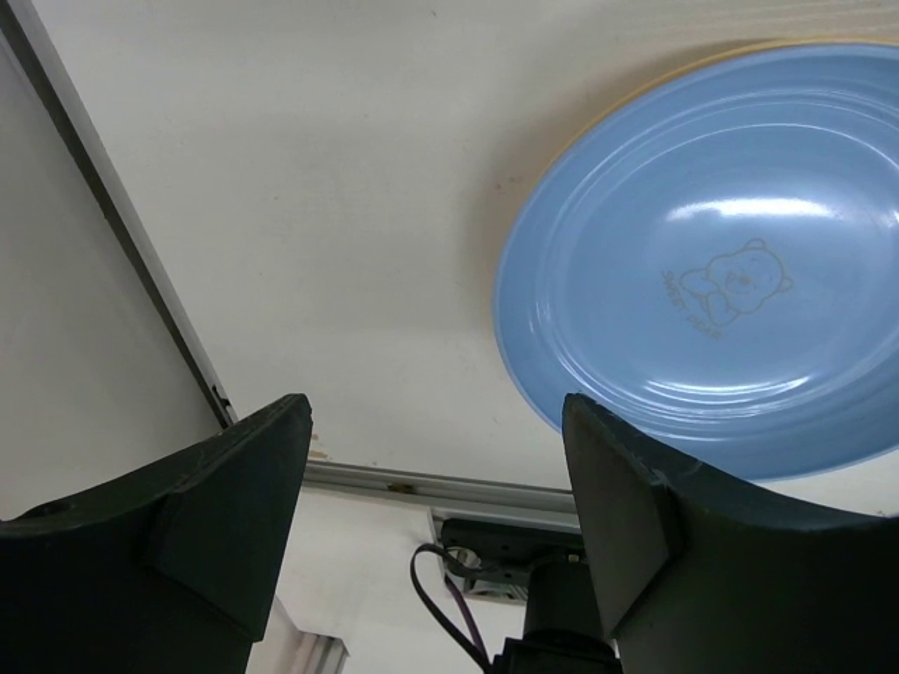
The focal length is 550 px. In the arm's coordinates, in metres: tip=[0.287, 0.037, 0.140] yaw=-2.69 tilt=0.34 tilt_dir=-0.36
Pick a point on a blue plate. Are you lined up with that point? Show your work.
Blue plate: at (697, 280)
Spot straight below the gripper: (505, 216)
Offset right in the picture ≈ 0.085 m
Offset up in the picture ≈ -0.017 m
Picture right, in the arm's axes = (cos(yaw), sin(yaw)) = (cos(-2.69), sin(-2.69)) = (-0.900, -0.436)
Picture up, in the arm's axes = (-sin(yaw), cos(yaw)) = (0.436, -0.900)
Move = offset right × picture right + offset up × picture up = 0.085 × (-0.900, -0.436) + (-0.017) × (0.436, -0.900) = (-0.084, -0.022) m
Goal = tip + move = (0.287, 0.037) + (-0.084, -0.022) = (0.203, 0.015) m
Distance to move = √((-0.084)² + (-0.022)²) = 0.087 m
Lined up (within 0.02 m)? 0.087 ≥ 0.02, so no
